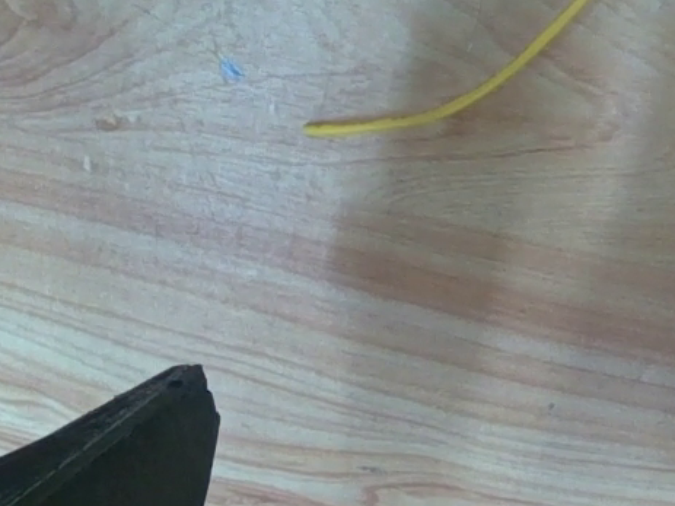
Work out how far the spot at (353, 398) is from the spot at (602, 95). Measure in mm. A rough figure will do. Tell me briefly.
=> It's about 81 millimetres.
Give the 3D distance separating the spot at (40, 161) and the spot at (510, 229). Measure in mm. A rough figure will do. Tell me briefly.
=> Straight line: 94 millimetres.
Estimate depth: the spot at (551, 21). Measure in mm. A rough figure will do. Tell me briefly.
=> Its depth is about 165 millimetres.
is the spot at (602, 95) closer than 270 millimetres to the camera
=> Yes.
